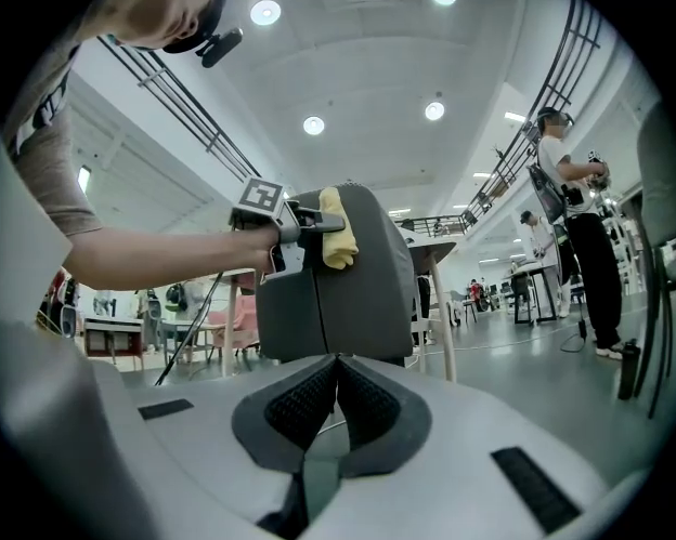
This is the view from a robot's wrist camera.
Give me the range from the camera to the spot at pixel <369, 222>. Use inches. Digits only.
13.8
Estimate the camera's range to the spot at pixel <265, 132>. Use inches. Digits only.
143.6
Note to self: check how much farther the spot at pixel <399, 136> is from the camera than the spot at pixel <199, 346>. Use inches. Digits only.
119.2
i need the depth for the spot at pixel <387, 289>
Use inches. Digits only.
13.1
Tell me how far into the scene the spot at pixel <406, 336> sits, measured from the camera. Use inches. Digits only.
12.8
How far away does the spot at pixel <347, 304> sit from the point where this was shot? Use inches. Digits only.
13.6
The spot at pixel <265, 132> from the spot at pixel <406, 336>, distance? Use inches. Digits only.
224.5
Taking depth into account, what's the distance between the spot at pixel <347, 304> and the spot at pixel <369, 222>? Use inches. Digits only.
7.4
